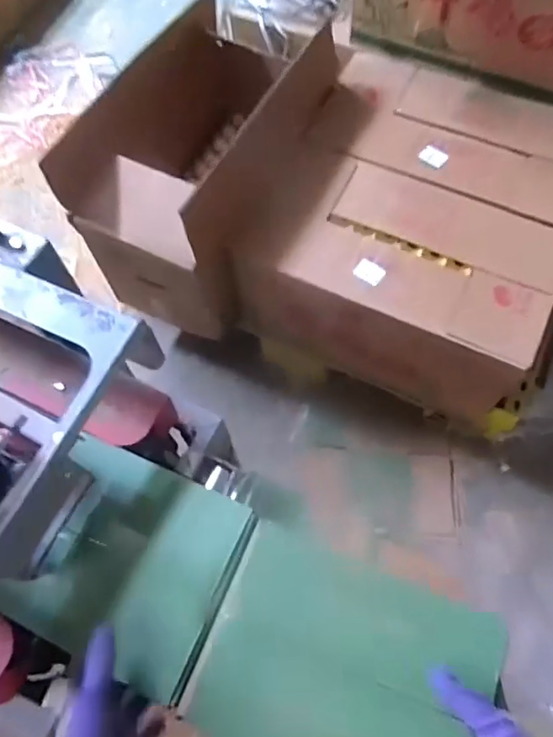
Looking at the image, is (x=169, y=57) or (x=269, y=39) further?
(x=269, y=39)

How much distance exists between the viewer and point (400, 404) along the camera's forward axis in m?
1.32

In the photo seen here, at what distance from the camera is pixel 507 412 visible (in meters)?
1.21

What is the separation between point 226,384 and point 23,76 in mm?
1470

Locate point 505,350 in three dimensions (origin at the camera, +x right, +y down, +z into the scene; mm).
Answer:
(398, -32, 972)

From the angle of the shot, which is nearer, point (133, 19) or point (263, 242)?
point (263, 242)

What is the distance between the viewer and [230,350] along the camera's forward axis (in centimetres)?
137.0

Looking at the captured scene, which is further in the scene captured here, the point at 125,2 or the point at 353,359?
the point at 125,2

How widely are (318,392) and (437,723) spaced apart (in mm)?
839

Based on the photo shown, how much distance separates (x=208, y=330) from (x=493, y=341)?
59.9 centimetres

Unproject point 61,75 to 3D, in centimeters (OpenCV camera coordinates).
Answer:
(-78.0, -106.5, 198.9)

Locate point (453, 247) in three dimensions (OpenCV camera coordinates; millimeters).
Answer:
(336, -230, 1061)

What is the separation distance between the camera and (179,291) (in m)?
1.16

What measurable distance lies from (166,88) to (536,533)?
51.84 inches

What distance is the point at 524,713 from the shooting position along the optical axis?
1158 mm

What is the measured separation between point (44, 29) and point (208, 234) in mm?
1601

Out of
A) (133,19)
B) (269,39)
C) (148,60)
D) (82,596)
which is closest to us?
(82,596)

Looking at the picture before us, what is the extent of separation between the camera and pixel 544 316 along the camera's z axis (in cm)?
99.9

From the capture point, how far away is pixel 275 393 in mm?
1367

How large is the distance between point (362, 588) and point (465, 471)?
0.78 meters

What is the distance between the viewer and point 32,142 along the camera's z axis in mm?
1801

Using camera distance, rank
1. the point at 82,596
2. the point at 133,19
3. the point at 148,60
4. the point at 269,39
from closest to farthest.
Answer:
the point at 82,596 < the point at 148,60 < the point at 269,39 < the point at 133,19

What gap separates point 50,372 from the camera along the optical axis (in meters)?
0.67
